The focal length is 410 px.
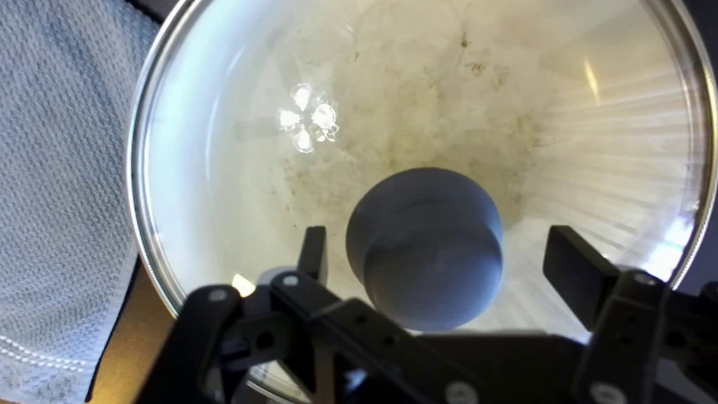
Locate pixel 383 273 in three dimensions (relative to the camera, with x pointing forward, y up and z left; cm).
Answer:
(15.2, -2.6, -0.8)

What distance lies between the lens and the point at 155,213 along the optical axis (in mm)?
204

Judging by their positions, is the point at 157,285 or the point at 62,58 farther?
the point at 62,58

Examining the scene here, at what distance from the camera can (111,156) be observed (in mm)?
258

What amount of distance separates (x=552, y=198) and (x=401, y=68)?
12.7cm

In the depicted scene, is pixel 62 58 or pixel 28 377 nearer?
pixel 62 58

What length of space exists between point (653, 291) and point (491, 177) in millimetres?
160

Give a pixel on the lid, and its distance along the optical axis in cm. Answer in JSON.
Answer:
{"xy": [403, 112], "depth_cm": 24.9}

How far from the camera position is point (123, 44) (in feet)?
0.74

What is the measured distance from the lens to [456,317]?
0.503 ft

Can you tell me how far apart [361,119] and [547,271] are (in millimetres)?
139

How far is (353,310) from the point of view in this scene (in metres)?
0.10

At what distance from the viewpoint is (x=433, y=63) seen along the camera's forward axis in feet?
0.78

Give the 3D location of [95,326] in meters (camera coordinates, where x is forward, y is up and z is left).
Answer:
(0.304, -0.091, 0.196)

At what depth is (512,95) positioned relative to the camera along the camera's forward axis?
245mm

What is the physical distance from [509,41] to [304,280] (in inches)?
7.43

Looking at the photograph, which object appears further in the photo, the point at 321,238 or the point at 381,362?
the point at 321,238

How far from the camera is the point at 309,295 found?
0.359 feet
